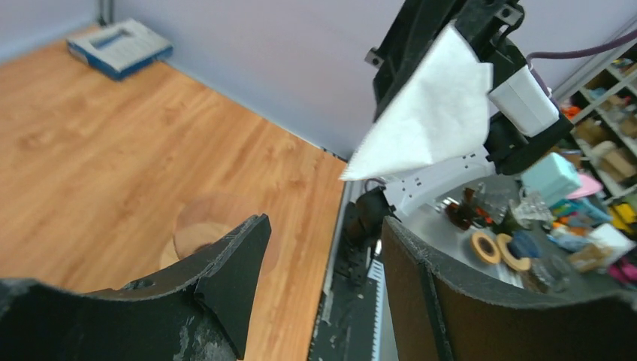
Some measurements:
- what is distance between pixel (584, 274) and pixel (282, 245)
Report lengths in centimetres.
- About 355.8cm.
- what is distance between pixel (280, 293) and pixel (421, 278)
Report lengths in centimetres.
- About 52.1cm.
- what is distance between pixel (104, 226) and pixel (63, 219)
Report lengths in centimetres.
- About 5.4cm.
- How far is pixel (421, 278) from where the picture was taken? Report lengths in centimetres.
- About 8.7cm.
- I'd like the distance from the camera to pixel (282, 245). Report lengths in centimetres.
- About 63.3cm.
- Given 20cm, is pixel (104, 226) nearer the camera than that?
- No.
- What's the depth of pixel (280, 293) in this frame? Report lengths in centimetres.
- About 57.0cm.
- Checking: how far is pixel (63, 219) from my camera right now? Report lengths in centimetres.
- About 47.8cm.
